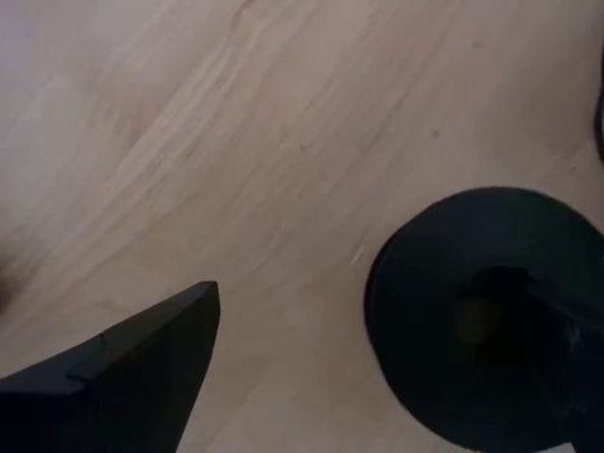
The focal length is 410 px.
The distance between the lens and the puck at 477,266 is 4.2 inches.
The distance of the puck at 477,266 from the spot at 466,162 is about 1.8 inches.
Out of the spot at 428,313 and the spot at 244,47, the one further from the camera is the spot at 244,47.
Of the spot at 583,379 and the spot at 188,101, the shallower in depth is the spot at 583,379.
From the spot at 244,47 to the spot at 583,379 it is 5.6 inches.
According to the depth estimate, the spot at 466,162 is 5.4 inches from the camera.
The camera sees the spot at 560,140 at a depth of 5.3 inches.
